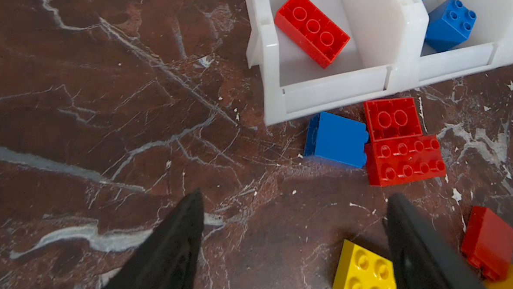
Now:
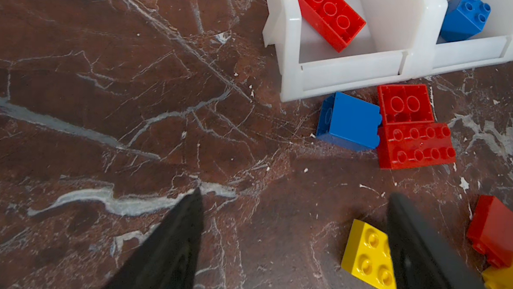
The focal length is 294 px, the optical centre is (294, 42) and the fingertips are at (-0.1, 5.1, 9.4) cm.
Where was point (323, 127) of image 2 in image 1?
[309, 148]
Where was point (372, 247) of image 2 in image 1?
[362, 269]
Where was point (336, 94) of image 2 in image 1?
[321, 114]
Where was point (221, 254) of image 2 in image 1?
[210, 284]
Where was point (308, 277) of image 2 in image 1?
out of view
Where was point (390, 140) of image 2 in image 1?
[378, 157]
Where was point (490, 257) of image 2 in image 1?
[485, 270]
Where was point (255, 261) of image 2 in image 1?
out of view
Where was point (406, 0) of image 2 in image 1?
[387, 15]
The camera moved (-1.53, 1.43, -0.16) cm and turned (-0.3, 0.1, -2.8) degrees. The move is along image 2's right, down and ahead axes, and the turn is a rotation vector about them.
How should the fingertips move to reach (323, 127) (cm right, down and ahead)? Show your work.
Same point in image 1: (309, 148)
Lens distortion: small, but non-square pixels can throw off triangulation
Depth by eye ~ 24.3 cm
Right of the camera ~ 2.4 cm
Down from the camera ~ 6.6 cm
From the fingertips = (right, down, depth) - fingertips = (2.4, 6.6, 24.3) - (-0.1, 5.1, 9.4) = (2.5, 1.5, 14.9) cm
Between the fingers? no
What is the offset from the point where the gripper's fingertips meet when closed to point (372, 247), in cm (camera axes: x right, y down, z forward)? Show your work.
Same point in image 1: (362, 269)
Lens distortion: small
Without the rotation = (362, 269) rotated by (0.3, -0.1, 2.8) degrees = (350, 269)
Parallax in x = 350 - 372 = -22 px
Pixels from centre = 350 - 294 = 56 px
Depth = (focal length * move right - pixels from centre * move ahead) / parallax = (294 * (-1.53) - 56 * (-0.16)) / (-22) = (-449.82 - (-8.96)) / (-22) = -440.86 / (-22) = 20.0 cm
Right of the camera ~ 5.3 cm
Down from the camera ~ 13.0 cm
From the fingertips = (right, down, depth) - fingertips = (5.3, 13.0, 20.0) - (-0.1, 5.1, 9.4) = (5.4, 7.9, 10.6) cm
Between the fingers? no
